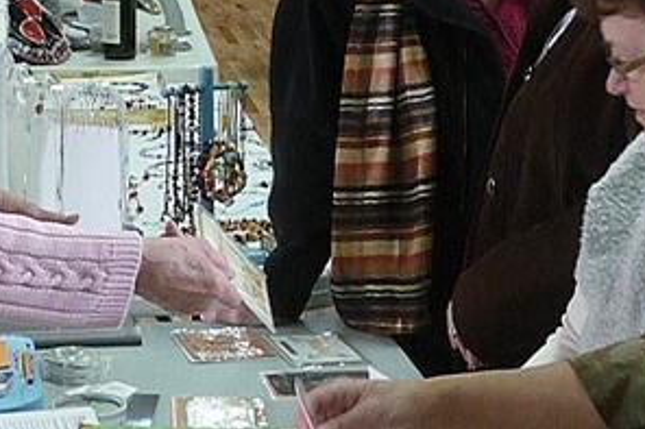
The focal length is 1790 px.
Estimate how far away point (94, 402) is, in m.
2.158
